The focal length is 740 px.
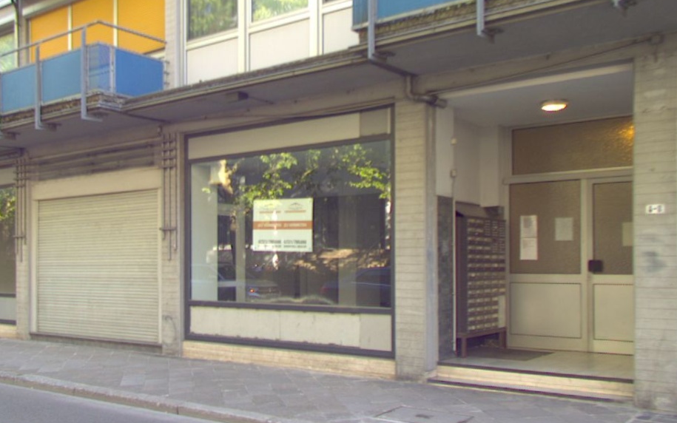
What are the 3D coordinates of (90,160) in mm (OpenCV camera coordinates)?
(-4281, -877, 12360)

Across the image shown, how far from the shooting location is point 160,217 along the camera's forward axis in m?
11.4

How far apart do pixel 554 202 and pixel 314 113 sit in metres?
3.51

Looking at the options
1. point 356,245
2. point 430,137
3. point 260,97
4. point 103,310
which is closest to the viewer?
point 430,137

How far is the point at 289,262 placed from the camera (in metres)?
20.3

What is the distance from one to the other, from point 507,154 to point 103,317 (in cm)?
684

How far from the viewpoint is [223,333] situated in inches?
418

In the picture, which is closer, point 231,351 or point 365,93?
point 365,93

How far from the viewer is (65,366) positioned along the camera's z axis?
10.3 m

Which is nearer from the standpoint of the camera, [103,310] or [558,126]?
[558,126]

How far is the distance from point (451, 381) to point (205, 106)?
15.6 feet

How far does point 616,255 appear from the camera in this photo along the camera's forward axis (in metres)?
10.3

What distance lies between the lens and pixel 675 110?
7.64 m

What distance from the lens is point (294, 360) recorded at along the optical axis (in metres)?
9.86

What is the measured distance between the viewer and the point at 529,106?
9.84 m

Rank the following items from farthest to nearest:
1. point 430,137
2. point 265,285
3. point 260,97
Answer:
point 265,285
point 260,97
point 430,137

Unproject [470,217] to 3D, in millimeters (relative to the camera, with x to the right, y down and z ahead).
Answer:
(1586, 78, 9559)

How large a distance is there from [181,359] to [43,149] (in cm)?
491

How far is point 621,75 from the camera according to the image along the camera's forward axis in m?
8.39

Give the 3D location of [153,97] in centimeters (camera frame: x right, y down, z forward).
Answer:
(-259, -155, 1015)

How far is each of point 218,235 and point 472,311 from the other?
422 cm

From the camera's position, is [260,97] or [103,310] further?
[103,310]

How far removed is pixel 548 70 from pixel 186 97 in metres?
4.43
